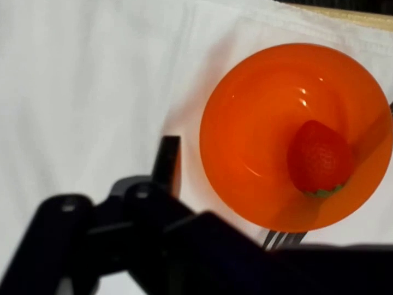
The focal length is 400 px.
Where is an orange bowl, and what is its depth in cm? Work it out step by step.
Position in the image: (246, 116)
Edge pixels: (234, 211), (358, 62)
Apparent span = √((358 − 234)² + (211 − 62)²) = 194 px
Physical span ≈ 12.3 cm
Distance from the camera = focal length × physical span ÷ apparent span = 400 × 12.3 ÷ 194 = 25.4 cm
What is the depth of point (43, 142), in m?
0.292
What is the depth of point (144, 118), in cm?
28.9
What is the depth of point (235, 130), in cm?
27.3
